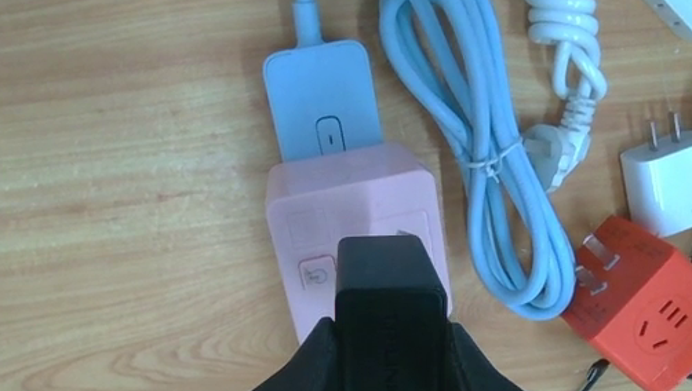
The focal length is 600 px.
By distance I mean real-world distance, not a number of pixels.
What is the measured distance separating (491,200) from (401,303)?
0.542 feet

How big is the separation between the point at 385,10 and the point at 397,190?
91 mm

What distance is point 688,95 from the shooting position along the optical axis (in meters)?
0.30

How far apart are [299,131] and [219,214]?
0.207ft

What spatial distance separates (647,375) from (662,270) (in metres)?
0.05

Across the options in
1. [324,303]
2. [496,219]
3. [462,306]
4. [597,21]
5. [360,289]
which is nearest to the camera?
[360,289]

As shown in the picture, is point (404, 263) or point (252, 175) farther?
point (252, 175)

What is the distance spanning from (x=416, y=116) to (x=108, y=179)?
0.14m

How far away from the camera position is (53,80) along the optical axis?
268 mm

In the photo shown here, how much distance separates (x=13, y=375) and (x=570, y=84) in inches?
12.04

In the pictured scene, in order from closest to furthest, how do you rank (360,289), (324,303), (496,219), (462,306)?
(360,289)
(324,303)
(496,219)
(462,306)

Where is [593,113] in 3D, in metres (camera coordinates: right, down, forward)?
(0.118, -0.039, 0.278)

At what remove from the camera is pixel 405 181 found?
8.05 inches

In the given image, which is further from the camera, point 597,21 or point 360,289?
point 597,21

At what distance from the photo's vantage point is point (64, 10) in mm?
262

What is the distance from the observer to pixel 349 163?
22.8 centimetres

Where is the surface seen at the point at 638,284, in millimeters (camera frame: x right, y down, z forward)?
(134, 40, 259)

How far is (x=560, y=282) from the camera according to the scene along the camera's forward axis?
0.27 m

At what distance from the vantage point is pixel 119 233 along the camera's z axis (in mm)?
286

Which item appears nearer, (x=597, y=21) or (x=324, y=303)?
(x=324, y=303)

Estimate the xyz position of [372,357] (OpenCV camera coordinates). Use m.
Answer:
(0.006, 0.036, 0.130)

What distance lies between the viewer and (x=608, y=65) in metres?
0.29

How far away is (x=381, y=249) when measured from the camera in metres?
0.16
